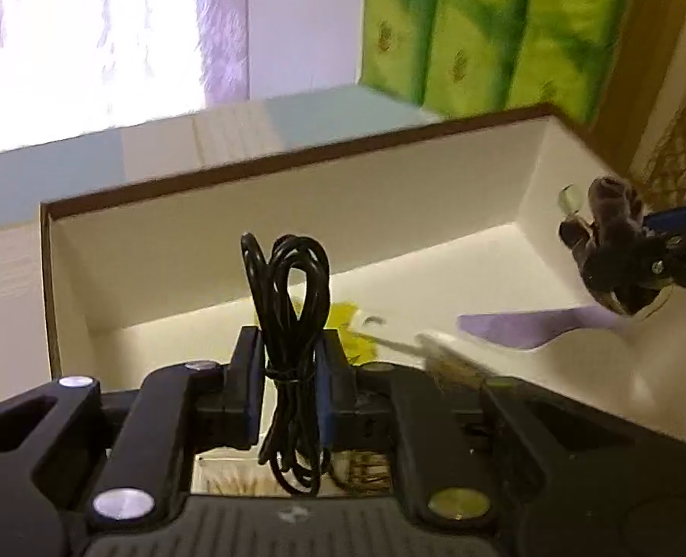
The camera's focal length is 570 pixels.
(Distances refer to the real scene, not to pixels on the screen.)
d(the point at (x=478, y=47), the point at (x=75, y=306))	16.0 in
spatial distance the point at (x=550, y=349) to the point at (x=240, y=97)	50.9 in
true distance the point at (x=464, y=282) to the point at (x=324, y=150)	6.2 in
depth at the point at (x=75, y=306)	12.1 in
lens-to-point at (x=324, y=150) distance	12.6 in
the point at (x=66, y=443) z-depth	3.0 in
